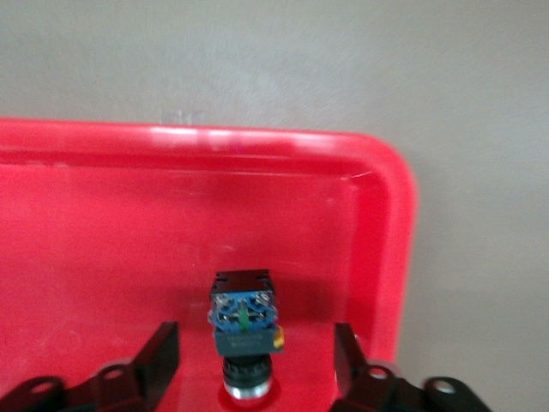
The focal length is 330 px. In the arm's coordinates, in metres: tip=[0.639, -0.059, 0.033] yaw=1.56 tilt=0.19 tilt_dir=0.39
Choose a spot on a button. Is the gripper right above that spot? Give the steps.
Button: pixel (244, 320)
Where the gripper would land: (255, 322)
Gap right in the picture ~ -0.006 m
Gap up in the picture ~ 0.002 m
Picture right, in the arm's axes = (cos(yaw), sin(yaw)) = (cos(1.56), sin(1.56)) = (0.011, 1.000)
Picture up, in the arm's axes = (-sin(yaw), cos(yaw)) = (-1.000, 0.011)
Move = gap right * picture right + gap up * picture up = -0.006 * (0.011, 1.000) + 0.002 * (-1.000, 0.011) = (-0.002, -0.006) m
Goal = tip + move = (0.639, -0.059) + (-0.002, -0.006) = (0.637, -0.065) m
Length of the move = sqrt((-0.002)**2 + (-0.006)**2) = 0.006 m
Lined up (within 0.02 m)? 0.006 < 0.02, so yes
